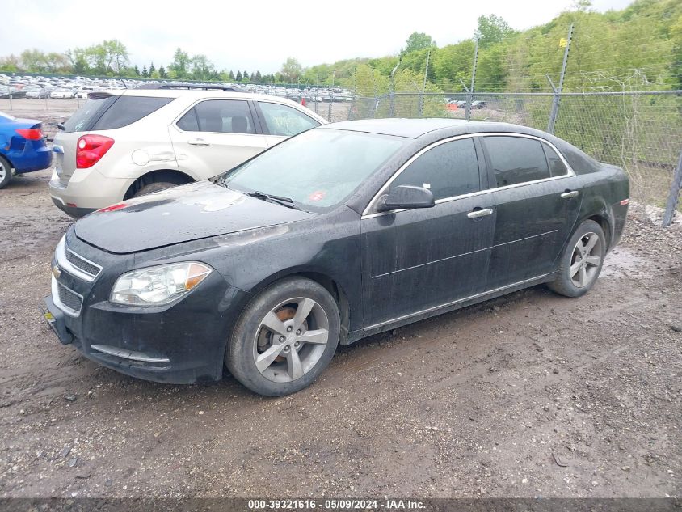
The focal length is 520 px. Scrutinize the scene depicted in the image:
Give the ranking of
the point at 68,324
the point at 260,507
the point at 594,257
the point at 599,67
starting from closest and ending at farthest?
the point at 260,507
the point at 68,324
the point at 594,257
the point at 599,67

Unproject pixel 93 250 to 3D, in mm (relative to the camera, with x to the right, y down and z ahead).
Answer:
(-1439, -33, 3017)

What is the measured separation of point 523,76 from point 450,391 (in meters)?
17.0

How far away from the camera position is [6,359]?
356 centimetres

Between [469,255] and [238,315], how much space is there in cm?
182

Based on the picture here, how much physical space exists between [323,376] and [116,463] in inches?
53.4

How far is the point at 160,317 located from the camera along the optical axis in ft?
9.02

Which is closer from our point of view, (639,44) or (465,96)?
(465,96)

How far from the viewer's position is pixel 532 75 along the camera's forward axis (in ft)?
54.1

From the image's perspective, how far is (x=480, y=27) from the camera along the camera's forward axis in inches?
1653

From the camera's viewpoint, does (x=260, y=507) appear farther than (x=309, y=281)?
No

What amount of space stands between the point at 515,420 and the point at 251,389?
158 centimetres

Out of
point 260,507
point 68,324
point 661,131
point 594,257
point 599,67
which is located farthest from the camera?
point 599,67

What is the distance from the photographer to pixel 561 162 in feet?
14.9

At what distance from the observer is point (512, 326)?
4.33 meters

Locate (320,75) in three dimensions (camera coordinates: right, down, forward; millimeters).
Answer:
(-2453, -21498, 61967)

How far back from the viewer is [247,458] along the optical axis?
8.84ft

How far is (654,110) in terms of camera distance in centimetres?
832

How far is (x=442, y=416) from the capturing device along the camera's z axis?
310 cm

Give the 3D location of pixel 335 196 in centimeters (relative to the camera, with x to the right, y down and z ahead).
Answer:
(-3, -40, 348)

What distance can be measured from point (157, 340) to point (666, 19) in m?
29.2

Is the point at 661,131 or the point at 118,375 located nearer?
the point at 118,375

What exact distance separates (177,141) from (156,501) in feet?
14.4
